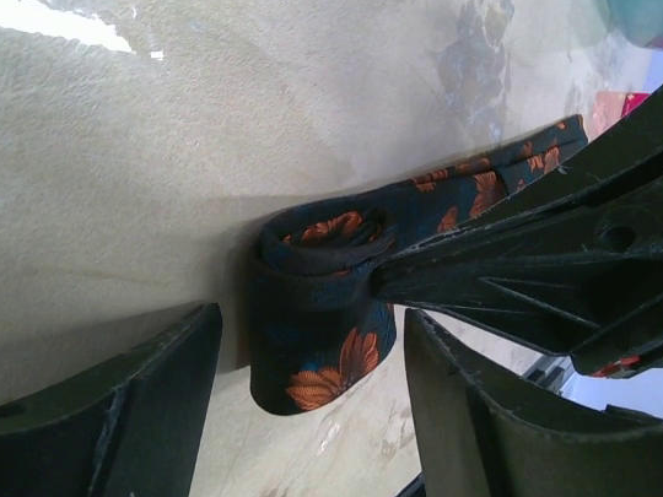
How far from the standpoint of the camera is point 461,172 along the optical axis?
9.92 inches

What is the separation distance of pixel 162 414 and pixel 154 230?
0.052 meters

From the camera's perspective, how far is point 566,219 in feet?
0.485

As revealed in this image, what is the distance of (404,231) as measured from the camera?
0.211m

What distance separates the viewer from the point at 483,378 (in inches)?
3.51

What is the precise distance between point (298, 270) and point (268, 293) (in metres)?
0.012

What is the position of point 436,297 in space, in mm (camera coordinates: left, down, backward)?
(-38, 18, -175)

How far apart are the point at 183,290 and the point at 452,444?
0.291 feet

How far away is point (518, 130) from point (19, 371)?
1.027 feet

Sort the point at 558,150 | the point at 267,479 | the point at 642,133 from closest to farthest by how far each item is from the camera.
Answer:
the point at 642,133 < the point at 267,479 < the point at 558,150

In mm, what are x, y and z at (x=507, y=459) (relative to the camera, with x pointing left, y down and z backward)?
(-23, 28, -63)

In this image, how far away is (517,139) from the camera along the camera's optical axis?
12.96 inches

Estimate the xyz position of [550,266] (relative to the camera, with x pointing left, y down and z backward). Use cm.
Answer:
(-7.4, 0.6, -16.0)

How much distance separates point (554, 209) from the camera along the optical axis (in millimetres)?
153

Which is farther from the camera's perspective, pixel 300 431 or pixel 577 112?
pixel 577 112

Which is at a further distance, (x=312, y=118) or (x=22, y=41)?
(x=312, y=118)

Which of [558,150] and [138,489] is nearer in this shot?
[138,489]

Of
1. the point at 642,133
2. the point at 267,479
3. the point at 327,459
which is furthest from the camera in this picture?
the point at 327,459

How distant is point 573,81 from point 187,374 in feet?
1.338

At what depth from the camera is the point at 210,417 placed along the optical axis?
166 millimetres

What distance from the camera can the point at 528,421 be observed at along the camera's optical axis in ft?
0.215

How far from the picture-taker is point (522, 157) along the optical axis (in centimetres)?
32.2
